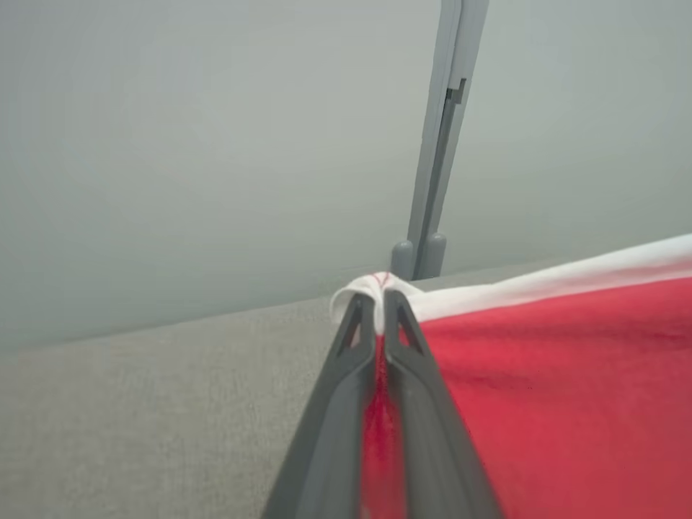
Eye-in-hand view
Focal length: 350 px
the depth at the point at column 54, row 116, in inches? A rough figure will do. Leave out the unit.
16
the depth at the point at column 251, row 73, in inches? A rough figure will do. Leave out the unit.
17
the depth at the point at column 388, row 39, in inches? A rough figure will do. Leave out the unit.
17
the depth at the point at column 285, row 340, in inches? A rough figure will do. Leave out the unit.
11
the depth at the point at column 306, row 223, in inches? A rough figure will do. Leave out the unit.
22
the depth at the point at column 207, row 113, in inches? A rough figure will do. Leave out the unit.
17
